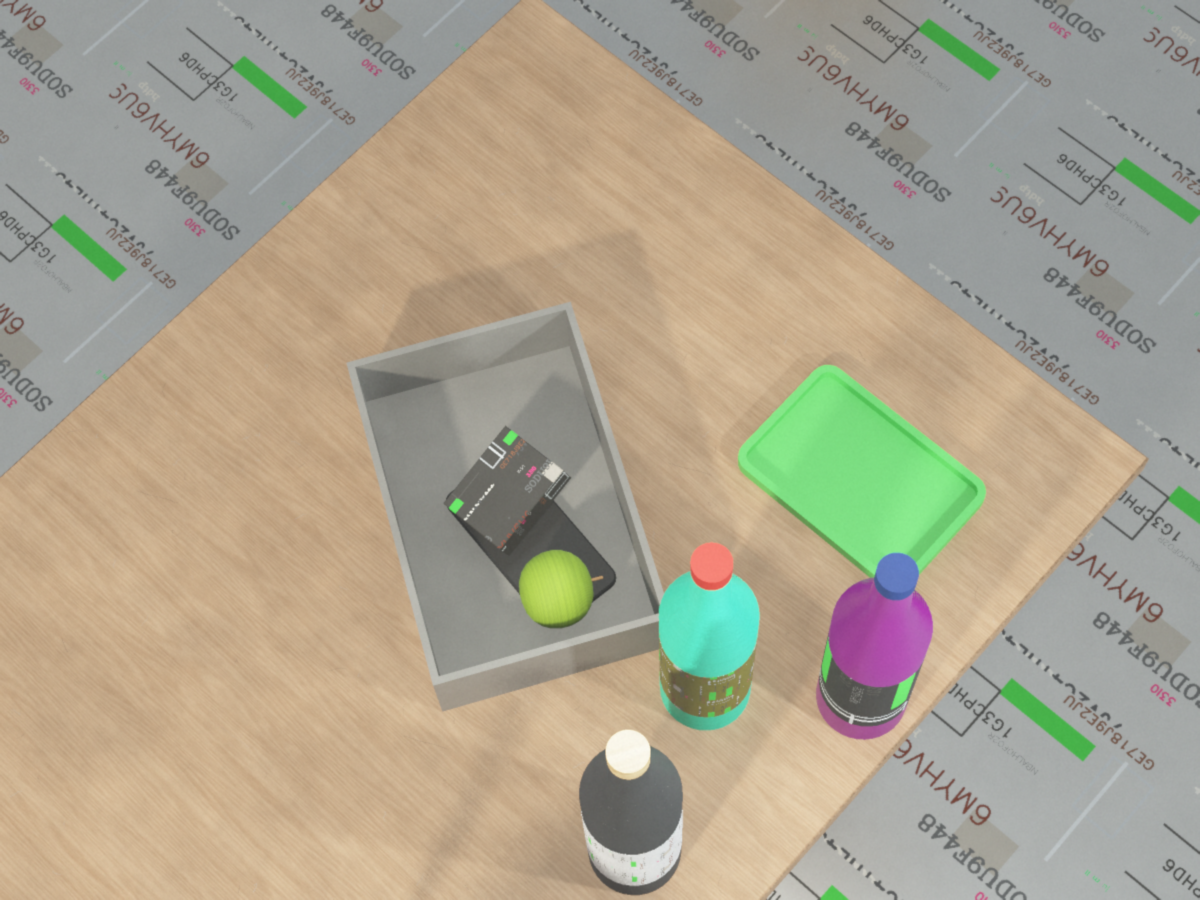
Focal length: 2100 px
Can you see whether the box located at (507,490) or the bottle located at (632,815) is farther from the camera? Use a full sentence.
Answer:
Comparing the bottle located at (632,815) and the box located at (507,490), the more distant object is the box.
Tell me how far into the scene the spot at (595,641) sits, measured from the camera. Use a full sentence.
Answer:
In this image, the depth of the spot at (595,641) is roughly 1.70 m.
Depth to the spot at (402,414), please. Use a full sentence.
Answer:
The camera sees the spot at (402,414) at a depth of 1.86 m.
